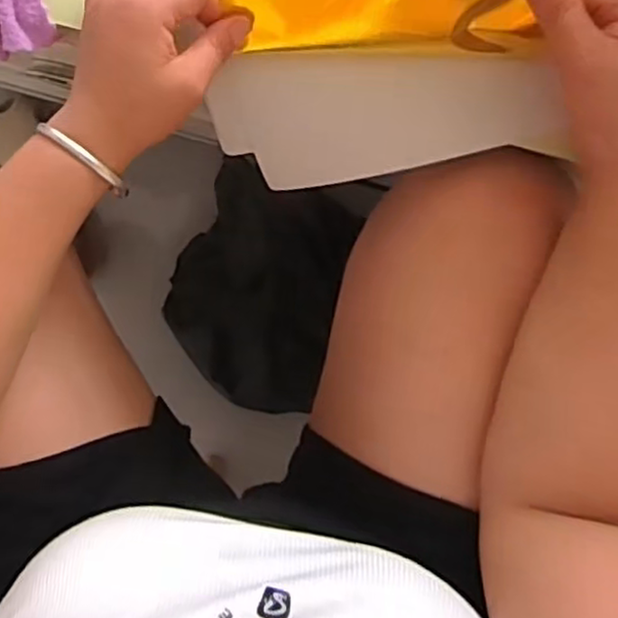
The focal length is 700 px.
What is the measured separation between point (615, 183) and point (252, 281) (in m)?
0.435

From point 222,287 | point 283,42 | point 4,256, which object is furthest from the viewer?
point 222,287

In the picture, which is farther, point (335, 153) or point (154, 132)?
point (335, 153)

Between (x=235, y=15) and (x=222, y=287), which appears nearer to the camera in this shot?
(x=235, y=15)

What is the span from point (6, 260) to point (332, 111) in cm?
22.1

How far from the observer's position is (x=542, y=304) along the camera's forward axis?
1.392 feet

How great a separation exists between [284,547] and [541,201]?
0.797 feet

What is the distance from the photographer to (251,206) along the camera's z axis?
0.754m

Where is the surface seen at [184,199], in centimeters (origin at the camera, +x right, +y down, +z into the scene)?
(-24.5, -21.5, 133.2)

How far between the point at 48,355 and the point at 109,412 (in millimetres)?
64

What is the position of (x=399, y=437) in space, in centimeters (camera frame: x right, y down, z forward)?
(5.2, 7.7, 47.0)

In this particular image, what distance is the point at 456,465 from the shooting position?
1.502ft

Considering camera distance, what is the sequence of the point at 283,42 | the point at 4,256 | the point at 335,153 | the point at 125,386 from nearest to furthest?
1. the point at 4,256
2. the point at 283,42
3. the point at 335,153
4. the point at 125,386

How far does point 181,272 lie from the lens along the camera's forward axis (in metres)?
0.838

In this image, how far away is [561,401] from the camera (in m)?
0.412

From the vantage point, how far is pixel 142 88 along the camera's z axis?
1.159 feet

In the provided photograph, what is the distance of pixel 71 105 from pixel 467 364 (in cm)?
28.0

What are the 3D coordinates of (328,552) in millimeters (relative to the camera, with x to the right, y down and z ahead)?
(7, 123, 388)

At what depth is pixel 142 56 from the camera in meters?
0.346

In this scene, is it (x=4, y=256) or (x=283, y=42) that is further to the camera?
(x=283, y=42)

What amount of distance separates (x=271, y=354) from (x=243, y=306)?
2.34 inches

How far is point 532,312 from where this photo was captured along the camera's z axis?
42.9cm

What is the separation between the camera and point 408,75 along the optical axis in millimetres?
428
